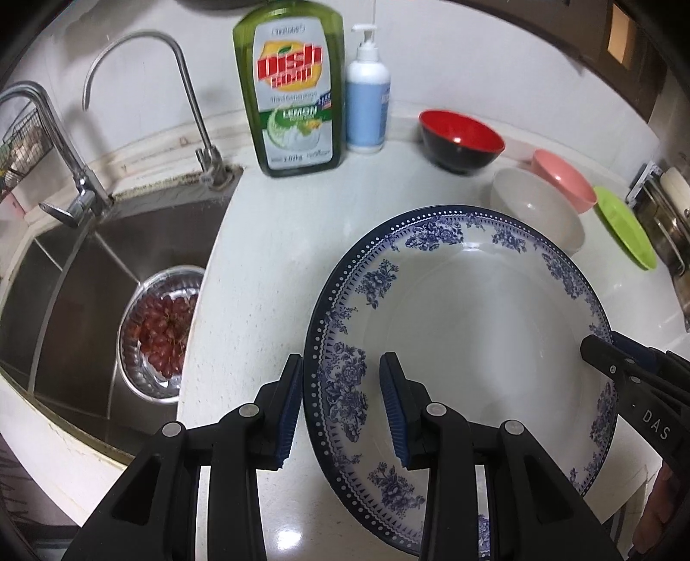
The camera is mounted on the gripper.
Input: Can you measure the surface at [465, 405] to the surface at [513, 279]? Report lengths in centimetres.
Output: 9.2 centimetres
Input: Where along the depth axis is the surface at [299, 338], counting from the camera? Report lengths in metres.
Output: 0.190 metres
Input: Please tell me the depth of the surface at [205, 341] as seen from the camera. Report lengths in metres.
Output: 0.188 metres
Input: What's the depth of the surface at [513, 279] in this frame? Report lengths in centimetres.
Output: 15.3 centimetres
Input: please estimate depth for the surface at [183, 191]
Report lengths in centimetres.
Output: 31.1 centimetres
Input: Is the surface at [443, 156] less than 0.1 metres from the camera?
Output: nope
